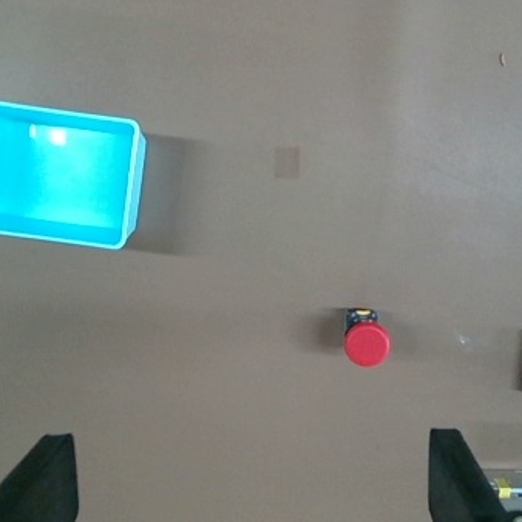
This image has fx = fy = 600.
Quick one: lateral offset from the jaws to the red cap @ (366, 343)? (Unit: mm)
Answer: Right by 72 millimetres.
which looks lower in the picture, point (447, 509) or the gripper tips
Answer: Point (447, 509).
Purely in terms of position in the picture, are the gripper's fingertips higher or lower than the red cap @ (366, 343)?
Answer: Lower.
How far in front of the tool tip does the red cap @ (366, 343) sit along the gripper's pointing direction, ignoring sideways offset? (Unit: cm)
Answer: Around 33.9 centimetres.
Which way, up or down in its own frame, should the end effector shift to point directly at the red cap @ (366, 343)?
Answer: Down.
